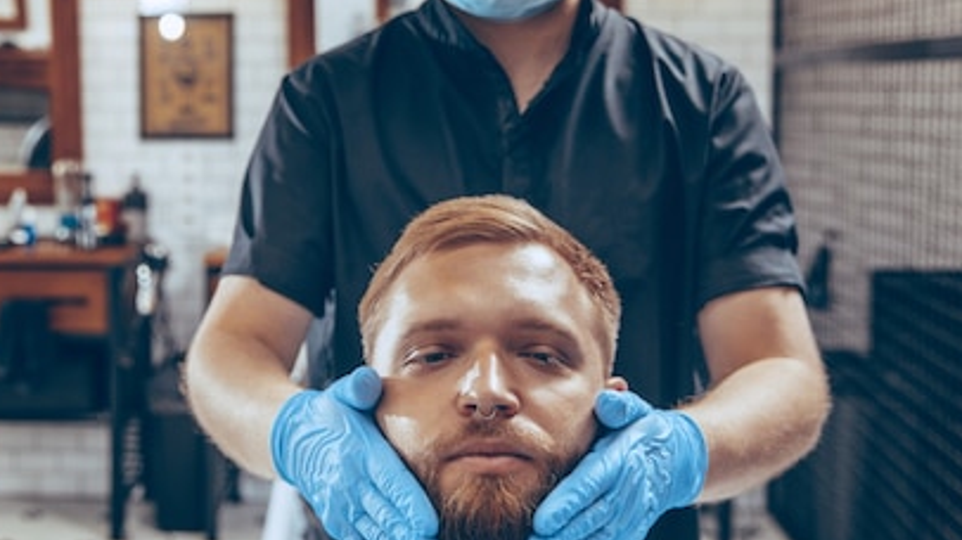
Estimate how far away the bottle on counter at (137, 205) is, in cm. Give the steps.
Edge pixels: (136, 172), (137, 244)
True span ≈ 23.8 cm
Span in pixels = √((137 − 136)² + (244 − 172)²) = 72 px
Focal length ≈ 1220 px
Distance from the camera = focal length × true span ÷ span in pixels = 1220 × 23.8 ÷ 72 = 403.3 cm
